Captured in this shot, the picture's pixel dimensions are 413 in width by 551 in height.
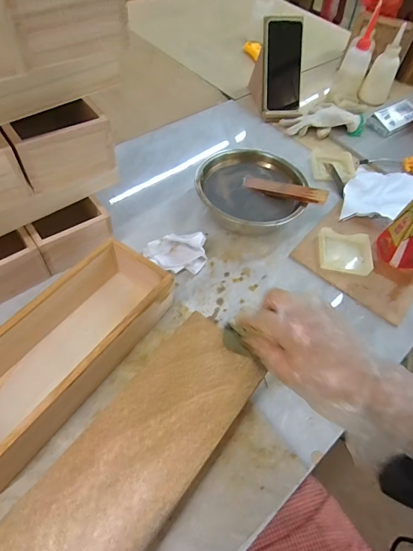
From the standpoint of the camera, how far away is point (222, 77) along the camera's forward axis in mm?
858

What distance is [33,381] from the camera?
0.38 metres

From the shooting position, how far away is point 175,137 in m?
0.70

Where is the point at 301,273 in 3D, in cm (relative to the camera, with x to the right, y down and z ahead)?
(14.4, -0.3, 51.4)

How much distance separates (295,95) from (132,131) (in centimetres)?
36.6

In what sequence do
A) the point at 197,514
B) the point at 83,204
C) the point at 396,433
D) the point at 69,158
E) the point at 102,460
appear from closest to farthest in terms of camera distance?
the point at 396,433
the point at 102,460
the point at 197,514
the point at 69,158
the point at 83,204

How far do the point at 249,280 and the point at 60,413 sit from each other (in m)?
0.29

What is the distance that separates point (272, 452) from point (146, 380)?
0.16 m

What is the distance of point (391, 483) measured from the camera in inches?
11.10

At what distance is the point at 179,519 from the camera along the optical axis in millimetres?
324

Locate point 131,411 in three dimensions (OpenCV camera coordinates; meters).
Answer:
(-0.069, 0.125, 0.314)

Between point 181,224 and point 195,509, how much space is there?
0.38m

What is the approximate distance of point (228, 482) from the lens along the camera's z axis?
343 mm

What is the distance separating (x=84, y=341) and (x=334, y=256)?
0.38m

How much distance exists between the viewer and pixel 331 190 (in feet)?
2.08

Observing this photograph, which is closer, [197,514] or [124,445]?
[124,445]

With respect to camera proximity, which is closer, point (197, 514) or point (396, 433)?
point (396, 433)

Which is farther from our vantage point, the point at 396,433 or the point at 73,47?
the point at 73,47

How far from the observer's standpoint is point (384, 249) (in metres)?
0.53

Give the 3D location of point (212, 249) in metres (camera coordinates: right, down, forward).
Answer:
(0.010, -0.040, 0.531)

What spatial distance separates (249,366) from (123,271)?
0.719ft

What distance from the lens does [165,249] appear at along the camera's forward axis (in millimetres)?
522

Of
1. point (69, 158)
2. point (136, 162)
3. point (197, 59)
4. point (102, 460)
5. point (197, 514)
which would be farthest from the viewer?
point (197, 59)
